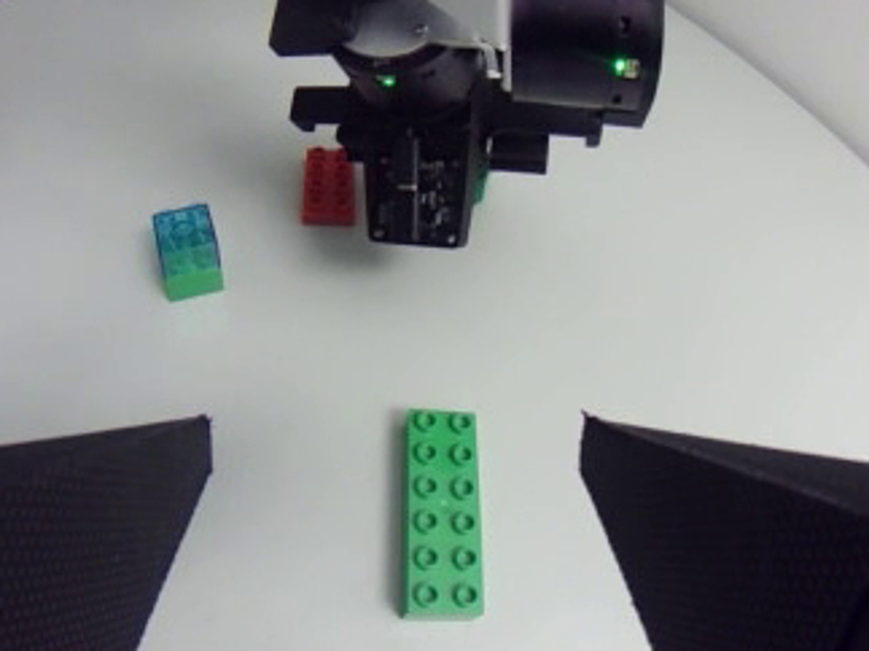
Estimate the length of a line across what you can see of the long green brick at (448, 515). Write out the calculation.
Actual size ≈ 3.2 cm
Edge pixels: (404, 515), (480, 515)
Size in the image = 480 − 404 = 76 px
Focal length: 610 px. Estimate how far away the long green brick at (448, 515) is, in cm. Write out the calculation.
Depth = focal length × actual size / size in the image = 610 × 3.2 / 76 = 25.7 cm
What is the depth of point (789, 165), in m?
0.508
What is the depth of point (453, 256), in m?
0.366
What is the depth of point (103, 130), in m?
0.404
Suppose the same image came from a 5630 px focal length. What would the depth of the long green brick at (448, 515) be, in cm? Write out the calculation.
Depth = focal length × actual size / size in the image = 5630 × 3.2 / 76 = 237.1 cm
